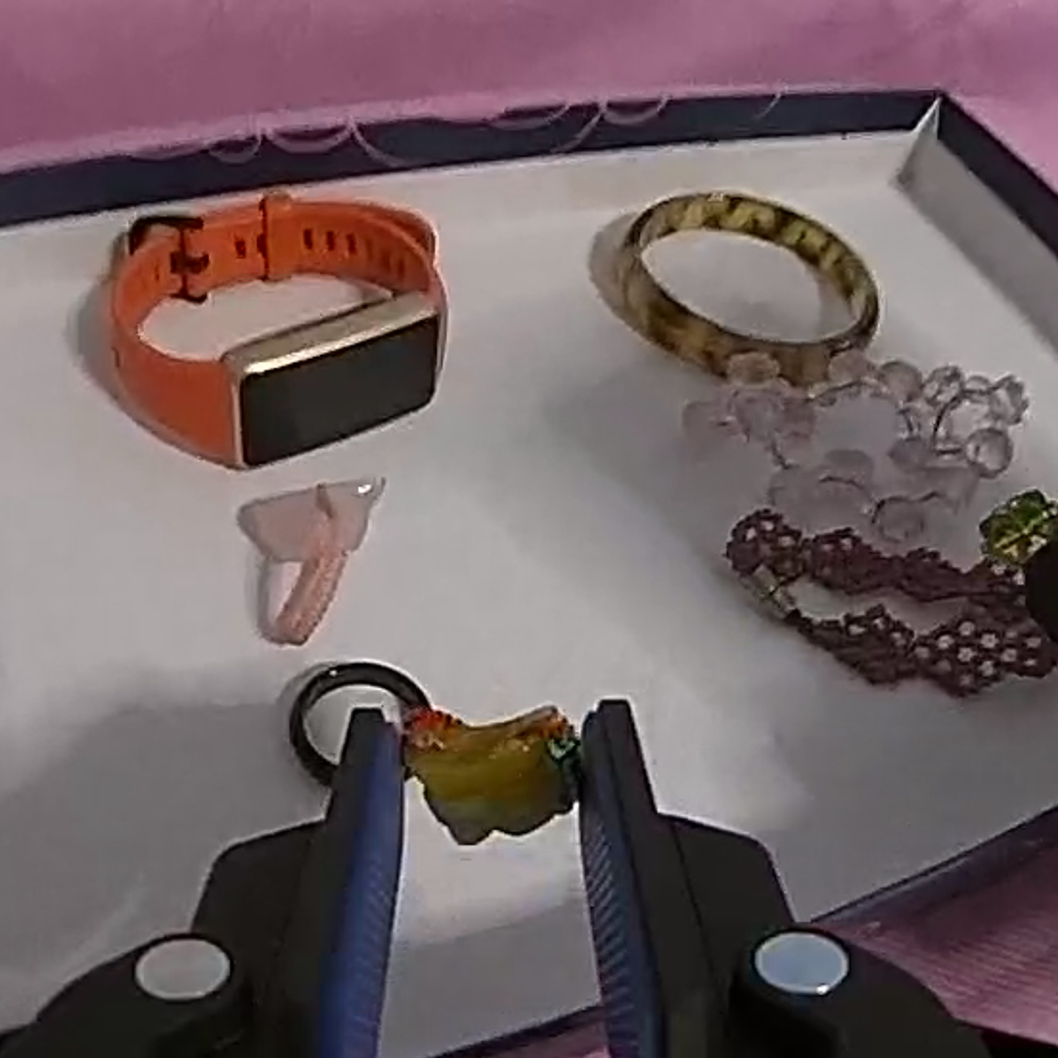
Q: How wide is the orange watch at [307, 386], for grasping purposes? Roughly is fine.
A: 6 cm.
